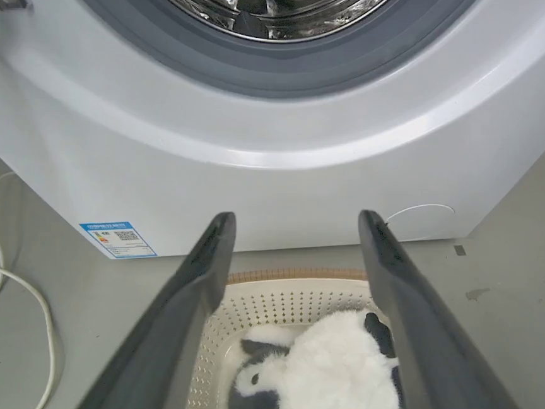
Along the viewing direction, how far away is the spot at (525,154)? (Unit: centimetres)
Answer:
35.4
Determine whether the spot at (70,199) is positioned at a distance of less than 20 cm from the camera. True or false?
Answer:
False
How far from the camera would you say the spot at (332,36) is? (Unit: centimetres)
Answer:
32.4
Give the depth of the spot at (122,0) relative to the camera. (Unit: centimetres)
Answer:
26.3
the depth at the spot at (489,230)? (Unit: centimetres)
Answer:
55.9
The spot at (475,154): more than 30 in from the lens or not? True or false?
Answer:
False
